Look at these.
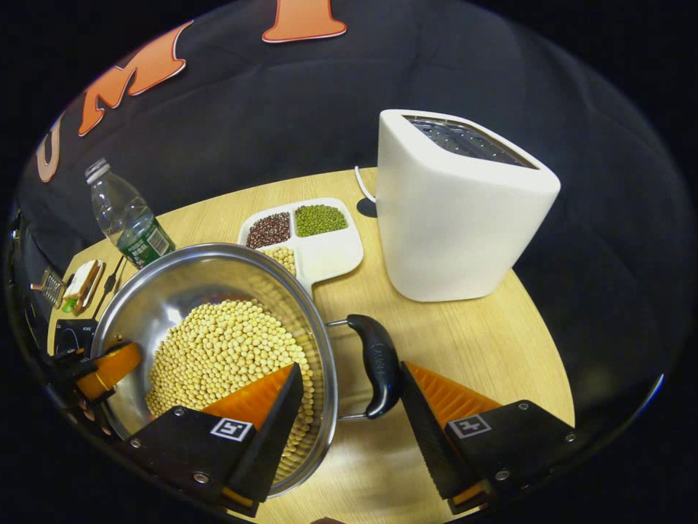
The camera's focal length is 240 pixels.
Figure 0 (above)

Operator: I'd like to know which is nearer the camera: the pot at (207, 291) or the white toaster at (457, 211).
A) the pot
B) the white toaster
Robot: B) the white toaster
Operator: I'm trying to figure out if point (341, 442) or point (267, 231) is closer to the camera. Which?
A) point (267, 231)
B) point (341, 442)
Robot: B) point (341, 442)
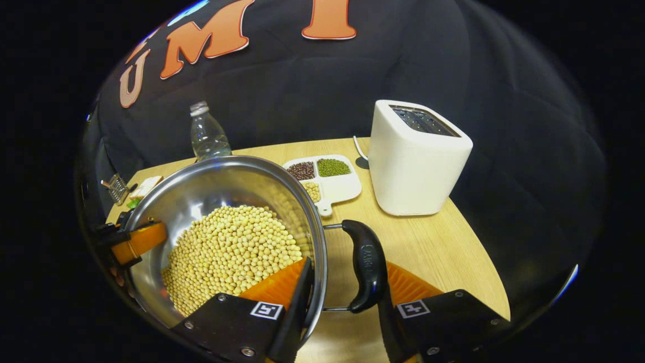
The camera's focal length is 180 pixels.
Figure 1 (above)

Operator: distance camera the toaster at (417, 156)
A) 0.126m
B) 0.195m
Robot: B) 0.195m
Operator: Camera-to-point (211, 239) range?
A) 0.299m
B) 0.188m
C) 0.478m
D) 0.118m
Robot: B) 0.188m
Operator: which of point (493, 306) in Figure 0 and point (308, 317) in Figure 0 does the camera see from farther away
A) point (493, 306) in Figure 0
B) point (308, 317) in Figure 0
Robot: A) point (493, 306) in Figure 0
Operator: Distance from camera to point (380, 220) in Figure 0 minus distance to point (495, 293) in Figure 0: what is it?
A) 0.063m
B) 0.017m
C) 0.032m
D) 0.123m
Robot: A) 0.063m
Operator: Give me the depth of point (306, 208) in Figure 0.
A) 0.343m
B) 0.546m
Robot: A) 0.343m
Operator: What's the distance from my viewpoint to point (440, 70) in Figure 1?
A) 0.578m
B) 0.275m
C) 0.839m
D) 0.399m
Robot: D) 0.399m
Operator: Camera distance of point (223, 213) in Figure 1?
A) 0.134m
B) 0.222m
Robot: B) 0.222m
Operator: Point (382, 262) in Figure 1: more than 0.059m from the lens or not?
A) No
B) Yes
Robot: B) Yes
